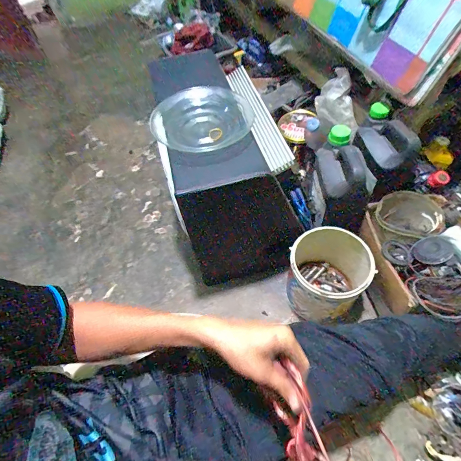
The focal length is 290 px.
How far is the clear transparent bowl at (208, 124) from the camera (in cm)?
62.6
